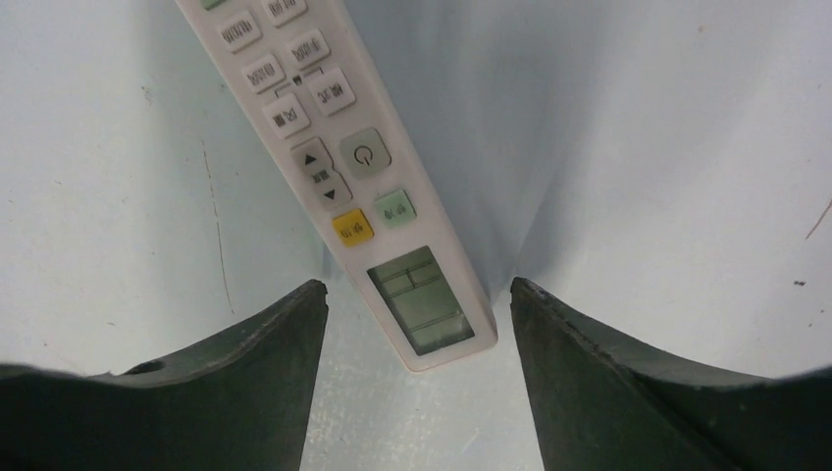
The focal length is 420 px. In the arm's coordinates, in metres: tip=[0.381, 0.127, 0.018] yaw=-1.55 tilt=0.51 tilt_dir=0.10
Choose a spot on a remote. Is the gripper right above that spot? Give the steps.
Remote: pixel (285, 46)
Where the gripper would land: (417, 285)
Gap right in the image: about -0.032 m
Gap up in the image: about 0.077 m
Image right, in the arm's axes = (cos(yaw), sin(yaw)) = (cos(-1.55), sin(-1.55)) = (0.021, -1.000)
Image up, in the arm's axes = (-sin(yaw), cos(yaw)) = (1.000, 0.021)
Move = gap right * image right + gap up * image up = -0.032 * (0.021, -1.000) + 0.077 * (1.000, 0.021) = (0.076, 0.034) m
New position = tip + move = (0.381, 0.127) + (0.076, 0.034) = (0.457, 0.161) m
Distance to move = sqrt(0.076^2 + 0.034^2) = 0.083 m
Lined up (within 0.02 m)? 0.083 >= 0.02, so no
